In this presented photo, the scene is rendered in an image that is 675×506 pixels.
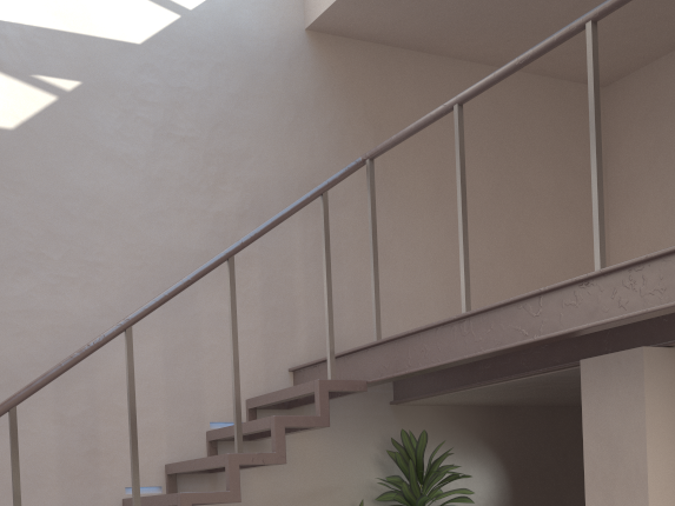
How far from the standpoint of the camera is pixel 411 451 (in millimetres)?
6244

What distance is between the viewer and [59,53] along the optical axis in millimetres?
6161

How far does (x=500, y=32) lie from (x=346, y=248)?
1.62 meters

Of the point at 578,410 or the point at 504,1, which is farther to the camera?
the point at 578,410

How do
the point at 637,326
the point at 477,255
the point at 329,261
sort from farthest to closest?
the point at 477,255
the point at 329,261
the point at 637,326

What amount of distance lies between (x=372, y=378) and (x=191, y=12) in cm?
242

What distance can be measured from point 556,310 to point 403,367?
1158 millimetres

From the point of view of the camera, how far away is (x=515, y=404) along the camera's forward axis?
22.8 feet

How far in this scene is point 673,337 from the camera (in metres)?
4.70

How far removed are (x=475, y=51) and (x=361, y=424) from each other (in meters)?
2.51

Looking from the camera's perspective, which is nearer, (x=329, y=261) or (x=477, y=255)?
(x=329, y=261)

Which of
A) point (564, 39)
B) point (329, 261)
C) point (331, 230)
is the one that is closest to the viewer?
point (564, 39)

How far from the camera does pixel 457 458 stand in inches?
268

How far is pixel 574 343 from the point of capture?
5257 millimetres

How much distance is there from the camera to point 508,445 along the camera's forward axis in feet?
23.0

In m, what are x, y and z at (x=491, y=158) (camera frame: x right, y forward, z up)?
(1.01, 7.44, 0.59)

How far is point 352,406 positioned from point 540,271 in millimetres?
1757

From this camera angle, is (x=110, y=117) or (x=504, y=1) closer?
(x=110, y=117)

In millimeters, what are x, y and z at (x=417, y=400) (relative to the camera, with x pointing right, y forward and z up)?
(485, 6458, -873)

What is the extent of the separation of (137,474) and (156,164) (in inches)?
80.5

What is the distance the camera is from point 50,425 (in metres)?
5.63

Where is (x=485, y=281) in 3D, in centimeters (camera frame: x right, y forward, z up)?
(97, 721, -19)

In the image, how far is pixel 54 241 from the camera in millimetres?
5889
